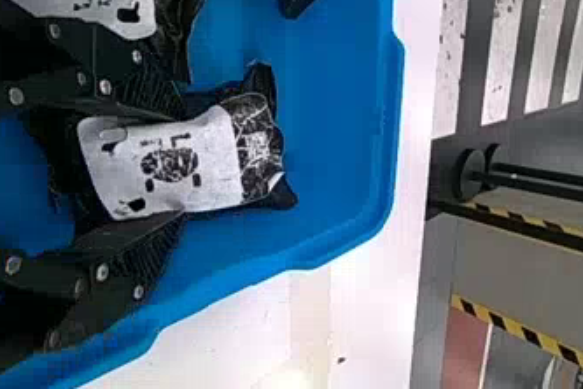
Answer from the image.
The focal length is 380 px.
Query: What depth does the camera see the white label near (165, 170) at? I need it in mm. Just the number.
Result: 176
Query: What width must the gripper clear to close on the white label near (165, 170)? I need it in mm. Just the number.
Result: 41
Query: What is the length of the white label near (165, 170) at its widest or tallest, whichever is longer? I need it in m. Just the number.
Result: 0.065
